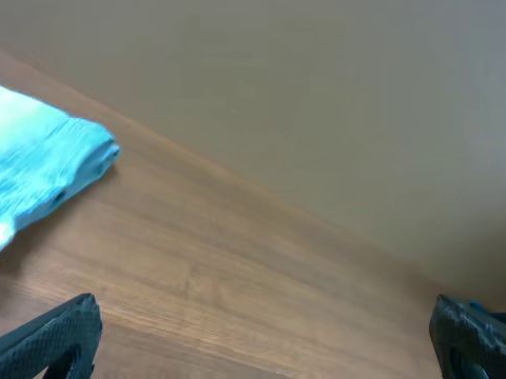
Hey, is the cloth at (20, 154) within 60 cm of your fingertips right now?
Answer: Yes
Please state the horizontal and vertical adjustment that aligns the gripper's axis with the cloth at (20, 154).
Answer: 23.6 cm to the left and 3.9 cm down
